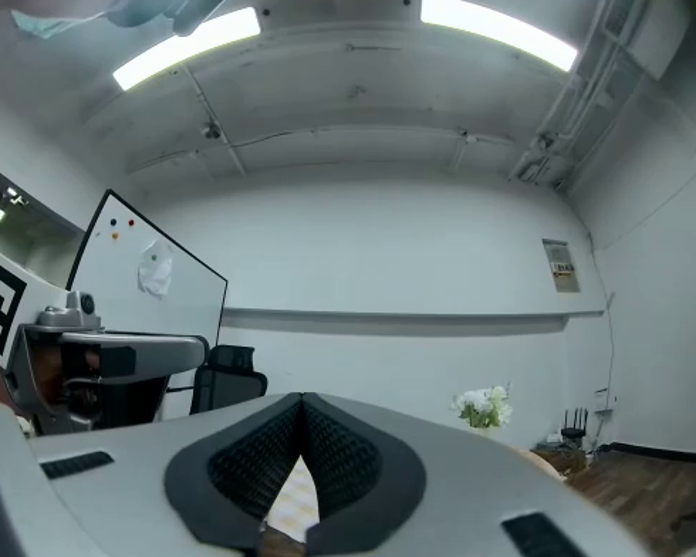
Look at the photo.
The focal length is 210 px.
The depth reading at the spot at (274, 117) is 180 cm.
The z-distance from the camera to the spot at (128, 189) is 187 cm.
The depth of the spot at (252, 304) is 161 cm.
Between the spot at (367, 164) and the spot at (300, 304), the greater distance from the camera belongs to the spot at (367, 164).
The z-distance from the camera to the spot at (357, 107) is 179 cm.
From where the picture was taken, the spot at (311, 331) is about 168 cm away.
